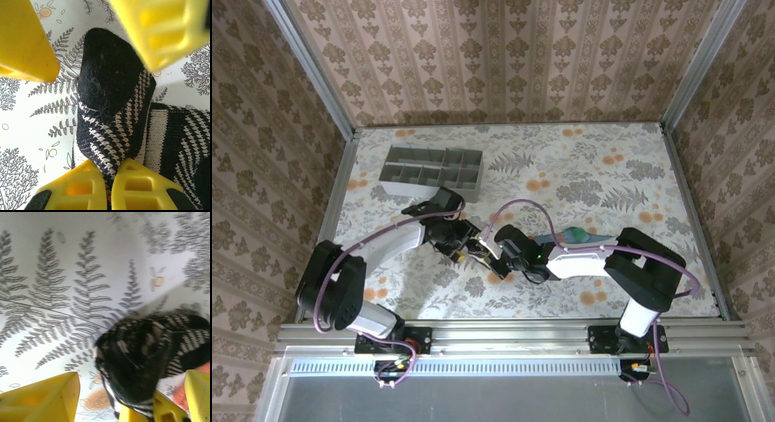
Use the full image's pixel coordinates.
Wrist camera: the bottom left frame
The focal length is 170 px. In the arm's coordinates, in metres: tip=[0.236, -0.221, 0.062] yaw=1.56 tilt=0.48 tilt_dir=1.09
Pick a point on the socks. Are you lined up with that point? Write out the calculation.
Socks: at (154, 352)
Going straight down, the gripper lands at: (118, 352)
Gap right in the image ≈ 0.022 m
Gap up in the image ≈ -0.004 m
Image right, in the arm's axes = (cos(yaw), sin(yaw)) = (cos(1.56), sin(1.56)) = (0.011, 1.000)
Image up, in the arm's axes = (-sin(yaw), cos(yaw)) = (-1.000, 0.011)
Move = gap right × image right + gap up × image up = 0.022 × (0.011, 1.000) + (-0.004) × (-1.000, 0.011) = (0.004, 0.022) m
New position = tip + move = (0.236, -0.221) + (0.004, 0.022) = (0.240, -0.199) m
Length of the move = √(0.004² + 0.022²) = 0.022 m
Lined up (within 0.02 m)? 0.022 ≥ 0.02, so no
